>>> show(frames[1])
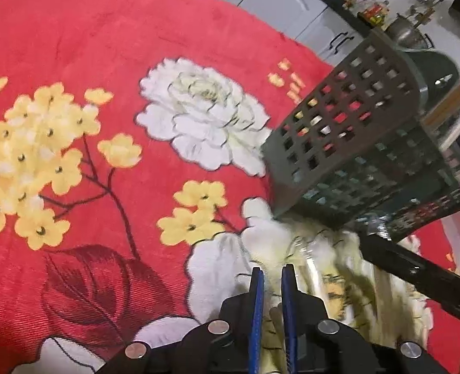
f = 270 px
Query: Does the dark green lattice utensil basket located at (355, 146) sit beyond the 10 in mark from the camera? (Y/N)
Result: N.
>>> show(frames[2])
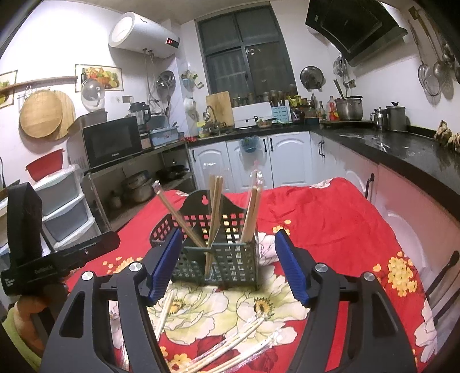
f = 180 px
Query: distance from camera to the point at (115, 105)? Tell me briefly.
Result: Approximately 50.8 in.
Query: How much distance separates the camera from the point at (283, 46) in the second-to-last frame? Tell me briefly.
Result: It's about 14.8 in away.
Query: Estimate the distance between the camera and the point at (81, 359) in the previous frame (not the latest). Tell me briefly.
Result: 2.8 in, roughly.
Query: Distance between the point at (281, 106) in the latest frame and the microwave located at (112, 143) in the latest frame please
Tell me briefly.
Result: Somewhere around 72.6 in.
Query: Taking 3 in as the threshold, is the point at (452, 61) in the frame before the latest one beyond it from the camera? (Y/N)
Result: Y.
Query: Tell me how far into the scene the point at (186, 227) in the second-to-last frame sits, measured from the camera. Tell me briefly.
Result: 5.0 in.
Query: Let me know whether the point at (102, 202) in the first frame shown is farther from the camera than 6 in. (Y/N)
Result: N.
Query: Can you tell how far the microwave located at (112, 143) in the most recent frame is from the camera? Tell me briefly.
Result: Maybe 35.5 in.
